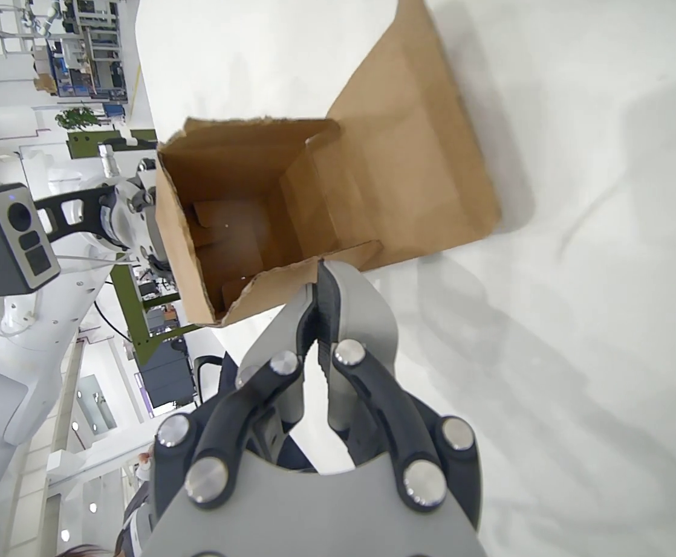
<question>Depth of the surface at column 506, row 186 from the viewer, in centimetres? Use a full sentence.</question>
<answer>The surface at column 506, row 186 appears at a camera distance of 8.5 cm.</answer>
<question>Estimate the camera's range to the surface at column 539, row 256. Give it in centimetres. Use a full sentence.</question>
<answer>The depth of the surface at column 539, row 256 is 8.3 cm.</answer>
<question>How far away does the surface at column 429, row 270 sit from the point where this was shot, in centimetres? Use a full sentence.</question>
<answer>The surface at column 429, row 270 has a depth from the camera of 11.8 cm.</answer>
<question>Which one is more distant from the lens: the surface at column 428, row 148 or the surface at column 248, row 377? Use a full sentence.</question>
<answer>Of the surface at column 428, row 148 and the surface at column 248, row 377, the one with the larger depth is the surface at column 428, row 148.</answer>
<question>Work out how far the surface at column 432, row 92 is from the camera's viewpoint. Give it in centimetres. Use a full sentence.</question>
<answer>The depth of the surface at column 432, row 92 is 9.5 cm.</answer>
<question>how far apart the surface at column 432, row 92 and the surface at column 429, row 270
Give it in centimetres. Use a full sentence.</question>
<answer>Going straight from the surface at column 432, row 92 to the surface at column 429, row 270 covers 6.4 cm.</answer>
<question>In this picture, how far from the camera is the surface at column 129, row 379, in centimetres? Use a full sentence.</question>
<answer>From the viewpoint of this photo, the surface at column 129, row 379 is 466.7 cm away.</answer>
